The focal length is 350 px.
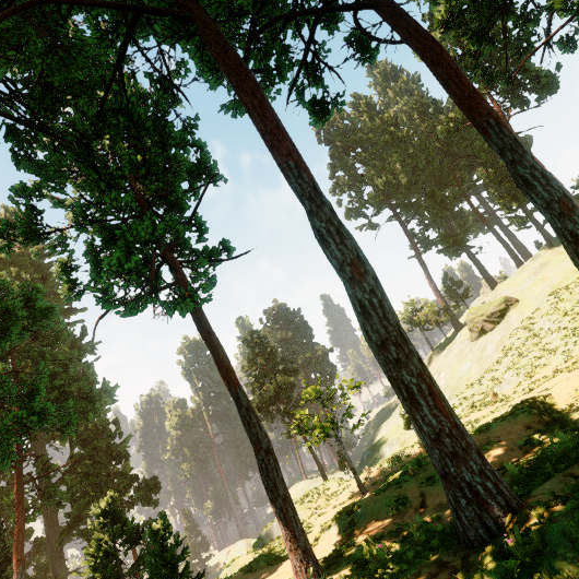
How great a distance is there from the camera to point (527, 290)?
123ft

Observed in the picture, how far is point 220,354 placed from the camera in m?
11.9

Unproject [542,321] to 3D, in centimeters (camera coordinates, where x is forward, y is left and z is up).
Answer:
(2924, -2209, -279)

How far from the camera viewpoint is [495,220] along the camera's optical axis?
7109 cm

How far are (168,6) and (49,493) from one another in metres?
41.0

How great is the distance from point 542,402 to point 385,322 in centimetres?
1000

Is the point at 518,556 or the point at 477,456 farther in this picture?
the point at 477,456

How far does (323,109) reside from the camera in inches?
459

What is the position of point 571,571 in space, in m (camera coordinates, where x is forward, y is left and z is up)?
(3.97, -3.36, -3.35)

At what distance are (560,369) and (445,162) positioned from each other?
48384 mm

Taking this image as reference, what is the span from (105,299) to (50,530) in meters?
48.8

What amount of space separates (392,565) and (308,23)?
49.5 ft

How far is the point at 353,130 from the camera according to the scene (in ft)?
216

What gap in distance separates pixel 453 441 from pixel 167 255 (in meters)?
11.3

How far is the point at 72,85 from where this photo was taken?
11.6 metres

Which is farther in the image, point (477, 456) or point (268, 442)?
point (268, 442)

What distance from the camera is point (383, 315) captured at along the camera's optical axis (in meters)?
6.60

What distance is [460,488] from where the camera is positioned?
556 centimetres

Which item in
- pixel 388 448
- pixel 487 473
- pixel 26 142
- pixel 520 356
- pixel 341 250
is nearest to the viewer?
pixel 487 473

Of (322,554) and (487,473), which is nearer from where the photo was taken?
(487,473)

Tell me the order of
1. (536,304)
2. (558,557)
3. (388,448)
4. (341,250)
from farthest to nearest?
1. (388,448)
2. (536,304)
3. (341,250)
4. (558,557)

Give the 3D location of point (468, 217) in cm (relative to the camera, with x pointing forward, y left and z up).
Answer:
(6928, -3659, 1462)

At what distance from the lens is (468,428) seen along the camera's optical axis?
16354mm
